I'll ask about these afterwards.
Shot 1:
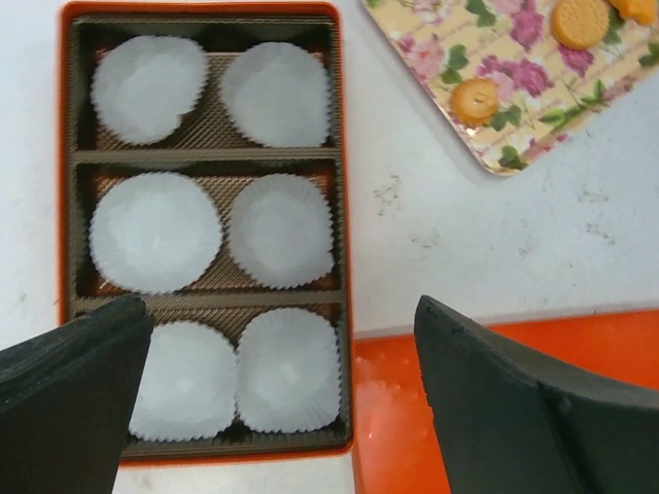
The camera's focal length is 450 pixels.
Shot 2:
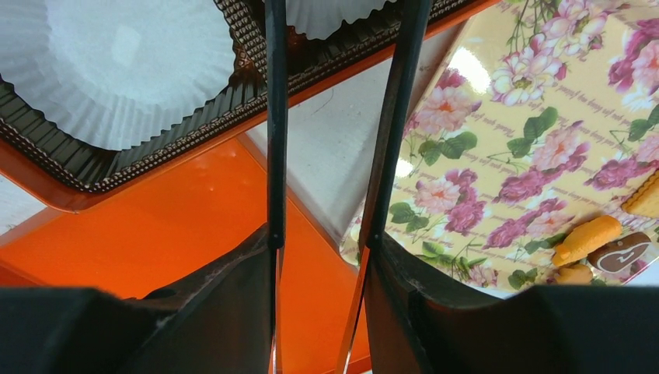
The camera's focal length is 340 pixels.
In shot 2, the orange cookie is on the right.
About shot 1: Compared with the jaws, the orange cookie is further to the right in the image.
